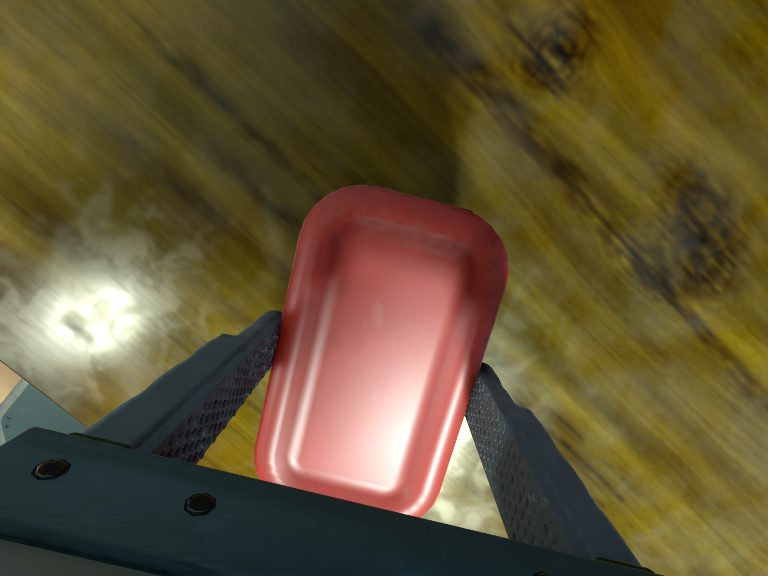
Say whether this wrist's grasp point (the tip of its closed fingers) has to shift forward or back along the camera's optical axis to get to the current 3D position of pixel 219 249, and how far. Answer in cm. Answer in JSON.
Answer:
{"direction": "forward", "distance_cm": 7.4}

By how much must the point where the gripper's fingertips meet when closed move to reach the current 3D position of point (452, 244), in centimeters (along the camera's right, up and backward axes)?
(3.6, 5.7, 2.7)

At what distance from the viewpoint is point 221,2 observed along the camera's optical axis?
248 mm

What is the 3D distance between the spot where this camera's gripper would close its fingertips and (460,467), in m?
0.16

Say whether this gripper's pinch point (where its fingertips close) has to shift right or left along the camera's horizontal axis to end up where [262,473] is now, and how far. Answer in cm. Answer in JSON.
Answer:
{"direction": "left", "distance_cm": 5.8}

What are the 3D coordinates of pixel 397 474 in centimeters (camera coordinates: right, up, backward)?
(0.7, -9.6, -20.1)

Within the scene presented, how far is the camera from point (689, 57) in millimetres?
249

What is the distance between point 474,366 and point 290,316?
9.0 cm

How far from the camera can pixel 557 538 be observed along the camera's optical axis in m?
0.10

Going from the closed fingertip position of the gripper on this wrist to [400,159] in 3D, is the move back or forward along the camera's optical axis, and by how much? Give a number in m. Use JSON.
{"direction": "forward", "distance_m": 0.060}

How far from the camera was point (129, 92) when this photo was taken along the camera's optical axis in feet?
0.85

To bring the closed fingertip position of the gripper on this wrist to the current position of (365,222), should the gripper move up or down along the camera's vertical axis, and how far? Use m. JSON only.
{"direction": "up", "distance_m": 0.066}

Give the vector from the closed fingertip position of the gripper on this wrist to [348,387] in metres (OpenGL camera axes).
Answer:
(-0.013, -0.012, 0.012)

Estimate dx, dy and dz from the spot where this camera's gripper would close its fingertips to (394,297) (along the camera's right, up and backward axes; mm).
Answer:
(9, 32, 22)

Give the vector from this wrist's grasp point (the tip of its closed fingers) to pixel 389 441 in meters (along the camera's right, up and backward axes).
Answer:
(0.007, -0.041, 0.007)

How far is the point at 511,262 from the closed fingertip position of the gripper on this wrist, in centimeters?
13.1

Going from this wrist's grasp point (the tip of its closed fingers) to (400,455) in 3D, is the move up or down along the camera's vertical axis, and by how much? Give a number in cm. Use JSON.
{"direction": "down", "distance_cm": 4.9}

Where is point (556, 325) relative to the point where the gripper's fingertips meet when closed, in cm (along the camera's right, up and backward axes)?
(13.1, 0.9, -8.1)

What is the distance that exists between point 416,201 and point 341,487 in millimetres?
150

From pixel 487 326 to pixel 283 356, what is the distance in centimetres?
9.7
